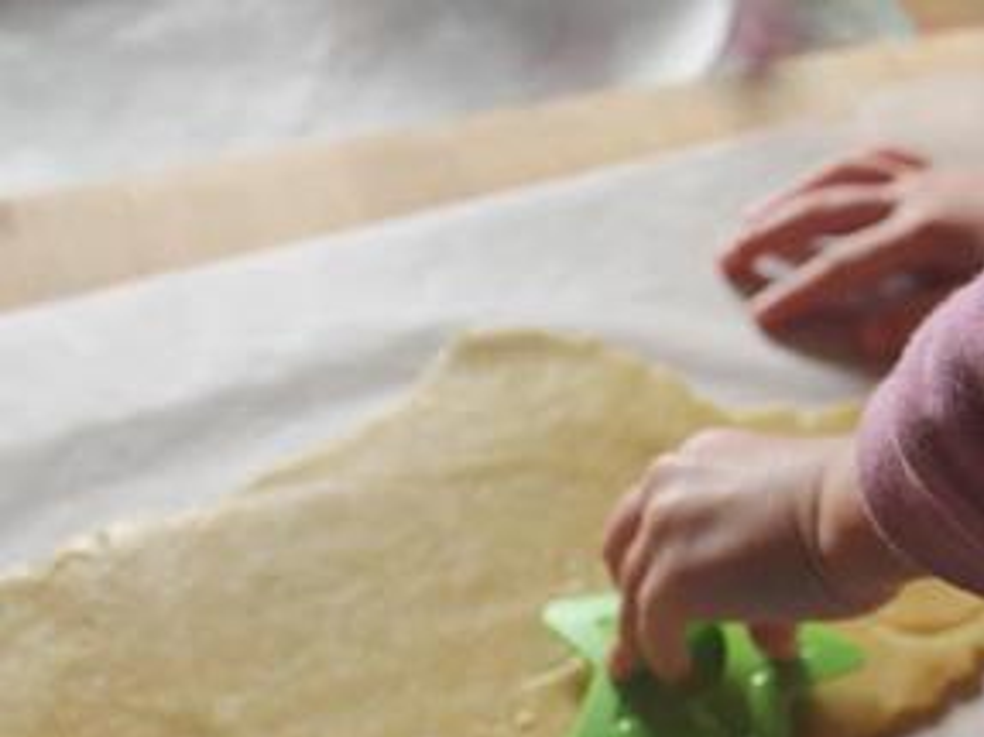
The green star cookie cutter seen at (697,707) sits 70.8 cm from the camera.
